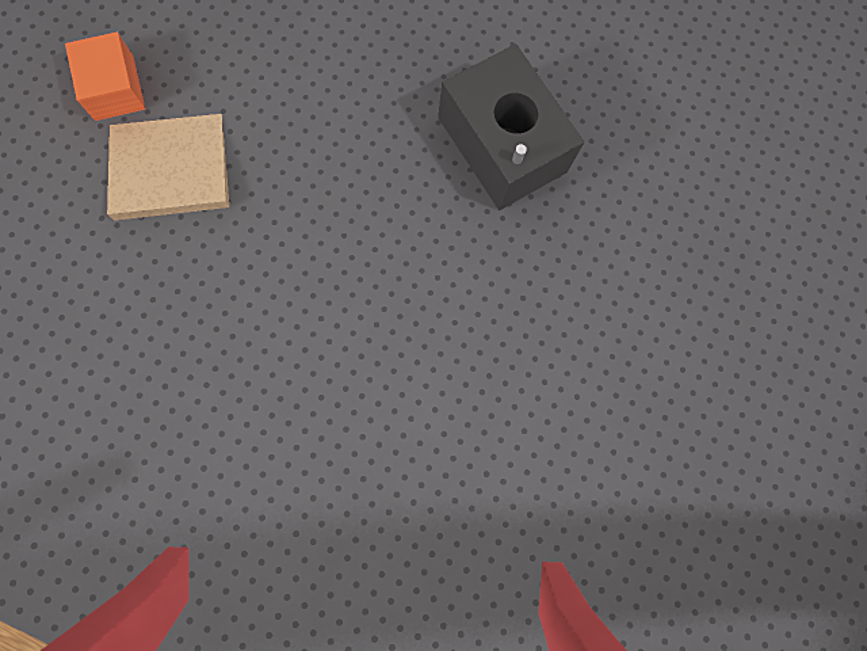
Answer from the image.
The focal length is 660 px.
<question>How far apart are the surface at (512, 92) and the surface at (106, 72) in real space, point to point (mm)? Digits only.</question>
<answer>228</answer>
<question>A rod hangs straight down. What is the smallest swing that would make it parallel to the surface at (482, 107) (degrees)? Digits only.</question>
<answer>90</answer>
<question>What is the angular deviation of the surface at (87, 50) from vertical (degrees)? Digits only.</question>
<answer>90</answer>
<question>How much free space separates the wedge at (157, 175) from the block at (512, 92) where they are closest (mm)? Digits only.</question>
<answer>128</answer>
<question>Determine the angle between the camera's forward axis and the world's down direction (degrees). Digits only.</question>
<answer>12</answer>
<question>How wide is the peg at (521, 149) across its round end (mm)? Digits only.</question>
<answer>5</answer>
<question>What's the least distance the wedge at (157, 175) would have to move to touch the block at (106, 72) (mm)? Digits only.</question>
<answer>5</answer>
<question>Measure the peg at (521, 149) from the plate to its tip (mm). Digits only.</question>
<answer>12</answer>
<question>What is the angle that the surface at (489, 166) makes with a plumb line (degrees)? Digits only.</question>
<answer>1</answer>
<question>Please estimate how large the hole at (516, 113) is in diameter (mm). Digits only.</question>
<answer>24</answer>
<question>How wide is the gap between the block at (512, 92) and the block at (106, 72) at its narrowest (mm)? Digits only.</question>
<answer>174</answer>
